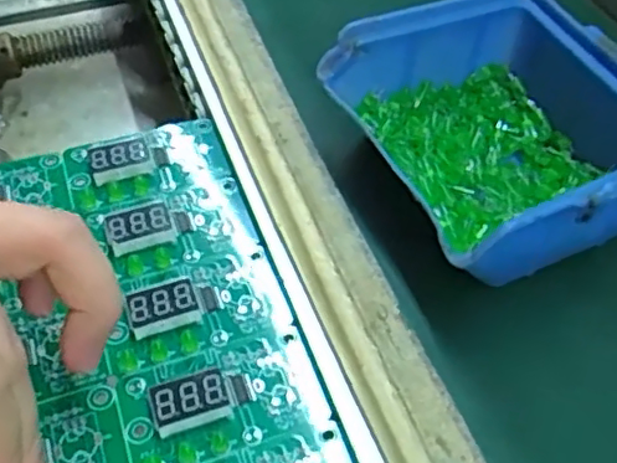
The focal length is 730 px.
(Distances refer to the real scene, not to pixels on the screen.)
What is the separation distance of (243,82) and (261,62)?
16mm

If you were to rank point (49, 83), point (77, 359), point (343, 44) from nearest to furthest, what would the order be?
point (77, 359)
point (343, 44)
point (49, 83)

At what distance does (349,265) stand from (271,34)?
0.439 feet

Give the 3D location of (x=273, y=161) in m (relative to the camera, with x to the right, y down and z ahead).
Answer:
(-0.013, -0.027, 0.285)

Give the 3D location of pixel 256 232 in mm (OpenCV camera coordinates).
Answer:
(-20, 0, 280)

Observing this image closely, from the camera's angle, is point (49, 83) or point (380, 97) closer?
point (380, 97)

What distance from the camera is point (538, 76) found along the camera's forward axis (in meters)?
0.287

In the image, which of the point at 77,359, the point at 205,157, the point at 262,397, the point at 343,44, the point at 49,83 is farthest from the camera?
the point at 49,83

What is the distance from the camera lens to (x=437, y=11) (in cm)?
27.3

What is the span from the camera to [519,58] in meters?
0.292

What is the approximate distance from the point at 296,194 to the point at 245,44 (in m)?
0.096

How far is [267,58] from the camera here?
0.325 m

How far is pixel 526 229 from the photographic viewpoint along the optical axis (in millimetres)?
212

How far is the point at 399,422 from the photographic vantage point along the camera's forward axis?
0.218m

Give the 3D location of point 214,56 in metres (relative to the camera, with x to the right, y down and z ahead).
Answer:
(-0.043, -0.079, 0.332)

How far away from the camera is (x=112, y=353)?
0.804 feet

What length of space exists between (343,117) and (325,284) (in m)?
0.075

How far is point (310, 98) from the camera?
0.991 ft

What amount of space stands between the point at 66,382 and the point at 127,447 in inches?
1.26

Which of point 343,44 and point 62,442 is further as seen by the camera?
point 343,44

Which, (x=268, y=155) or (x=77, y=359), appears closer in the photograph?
(x=77, y=359)

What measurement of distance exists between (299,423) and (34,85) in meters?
0.359

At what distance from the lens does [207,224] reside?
0.933 ft
